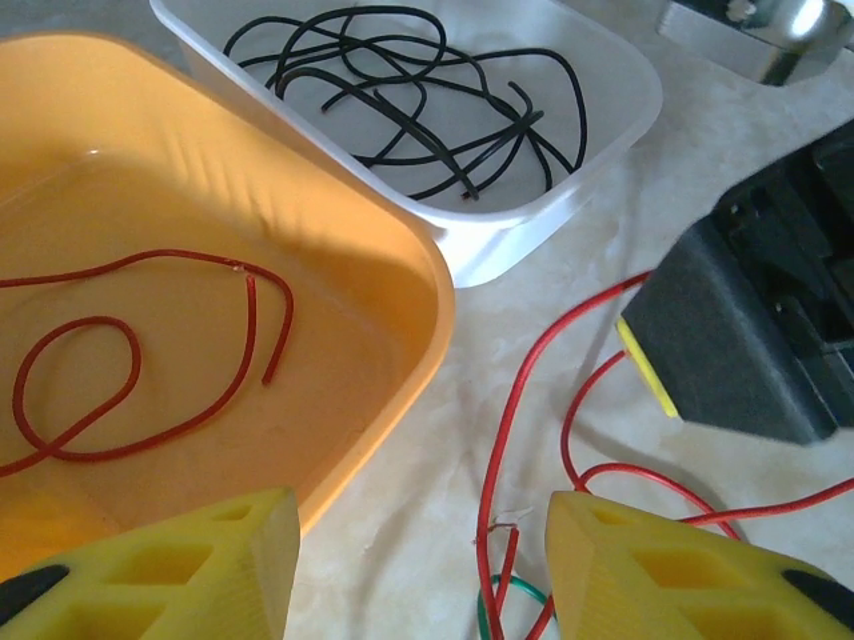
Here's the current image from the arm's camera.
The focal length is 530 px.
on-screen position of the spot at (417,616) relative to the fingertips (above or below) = below
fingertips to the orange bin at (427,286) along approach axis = 0.101 metres
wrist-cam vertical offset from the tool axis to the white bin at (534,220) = up 0.019 metres
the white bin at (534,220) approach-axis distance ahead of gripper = 0.131 metres
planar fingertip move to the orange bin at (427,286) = right 0.002 metres and up 0.004 metres
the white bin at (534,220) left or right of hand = right
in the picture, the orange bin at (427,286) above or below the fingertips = above
